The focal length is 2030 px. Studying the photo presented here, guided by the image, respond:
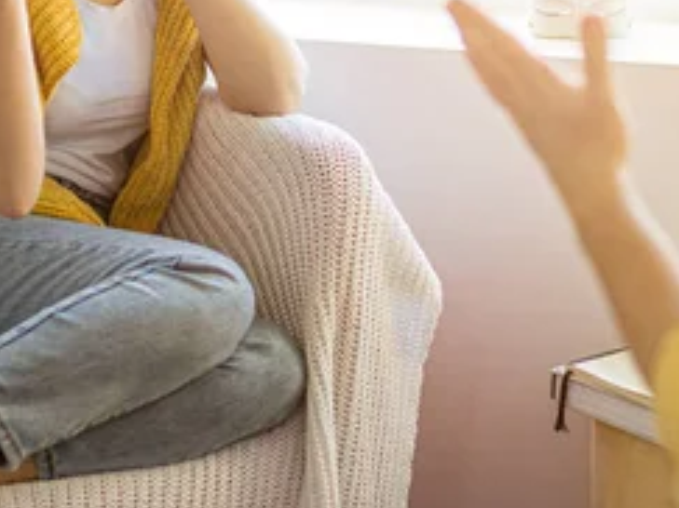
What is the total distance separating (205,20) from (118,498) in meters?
0.50

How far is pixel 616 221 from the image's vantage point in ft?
3.24

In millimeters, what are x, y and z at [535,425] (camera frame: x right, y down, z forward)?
(217, 191, 2252)

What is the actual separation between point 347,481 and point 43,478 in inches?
11.0

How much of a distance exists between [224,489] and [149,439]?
0.08m

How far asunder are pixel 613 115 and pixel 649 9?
1452 mm

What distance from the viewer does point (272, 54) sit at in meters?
1.99

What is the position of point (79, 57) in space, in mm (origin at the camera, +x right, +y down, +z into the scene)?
(-249, -189, 1966)

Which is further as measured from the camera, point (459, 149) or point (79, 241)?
point (459, 149)

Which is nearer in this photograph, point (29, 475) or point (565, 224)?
point (29, 475)

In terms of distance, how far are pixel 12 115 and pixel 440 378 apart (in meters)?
0.70

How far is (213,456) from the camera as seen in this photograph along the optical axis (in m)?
1.80

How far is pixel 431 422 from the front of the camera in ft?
7.62

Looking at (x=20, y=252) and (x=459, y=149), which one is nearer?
(x=20, y=252)

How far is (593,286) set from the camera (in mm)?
2159

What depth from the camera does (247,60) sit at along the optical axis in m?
1.98

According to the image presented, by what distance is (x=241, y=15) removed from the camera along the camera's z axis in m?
1.99

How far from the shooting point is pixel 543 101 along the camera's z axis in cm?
101

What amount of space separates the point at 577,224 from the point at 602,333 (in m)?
1.18

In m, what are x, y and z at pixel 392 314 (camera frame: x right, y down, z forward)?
(0.05, 0.06, 1.89)

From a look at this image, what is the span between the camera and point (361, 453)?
1857 millimetres
